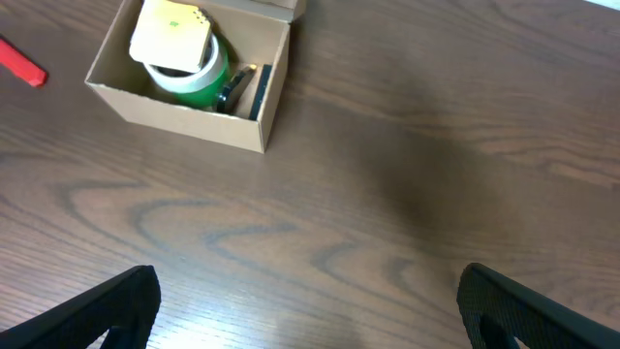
Measured from the camera, the box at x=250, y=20 is 378 mm away.
Looking through the wrist camera, the vertical separation between the gripper's forward line and the yellow spiral notepad is 57 mm up.
The planar move that aligns the end effector with the box is 71 mm left and 81 mm up.
Horizontally, the yellow spiral notepad is offset from the gripper to the left.
